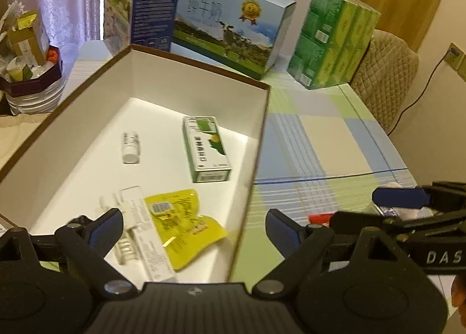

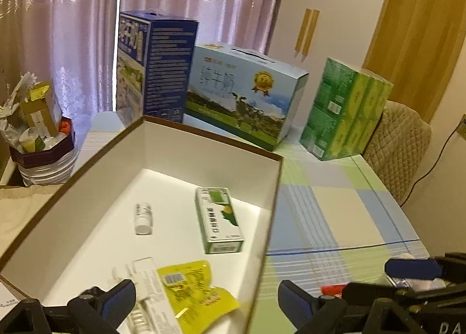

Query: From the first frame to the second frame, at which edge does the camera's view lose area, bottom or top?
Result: bottom
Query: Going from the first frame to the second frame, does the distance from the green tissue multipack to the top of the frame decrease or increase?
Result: increase
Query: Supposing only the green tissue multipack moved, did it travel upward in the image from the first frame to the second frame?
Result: no
